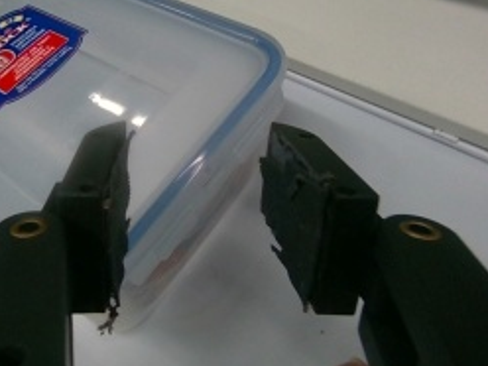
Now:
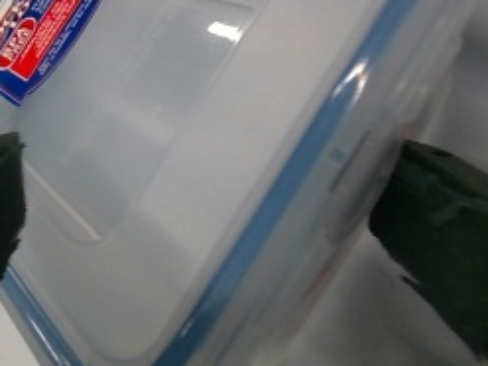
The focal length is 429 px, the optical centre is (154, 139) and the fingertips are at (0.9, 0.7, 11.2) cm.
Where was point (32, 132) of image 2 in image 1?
[9, 131]
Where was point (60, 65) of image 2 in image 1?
[35, 90]
